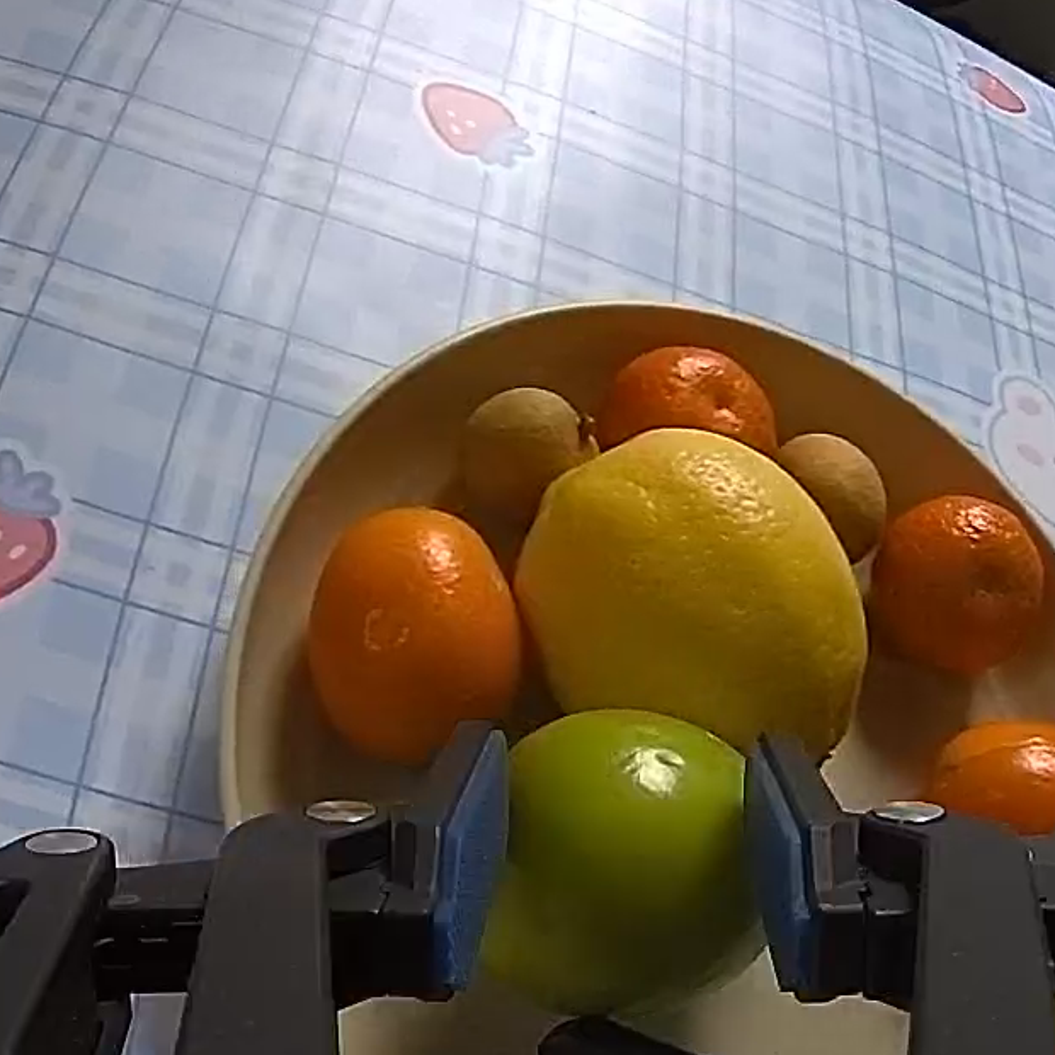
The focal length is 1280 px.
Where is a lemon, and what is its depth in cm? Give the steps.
Location: (678, 581)
Edge pixels: (524, 545), (864, 623)
Apparent size = √((864 − 524)² + (623 − 545)²) = 349 px
True size ≈ 5.7 cm
Distance = focal length × true size ÷ apparent size = 1280 × 5.7 ÷ 349 = 20.9 cm
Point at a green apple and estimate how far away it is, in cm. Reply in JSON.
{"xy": [621, 904], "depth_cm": 14.5}
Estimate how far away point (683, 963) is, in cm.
14.8
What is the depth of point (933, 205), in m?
0.37
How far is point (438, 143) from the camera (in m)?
0.29
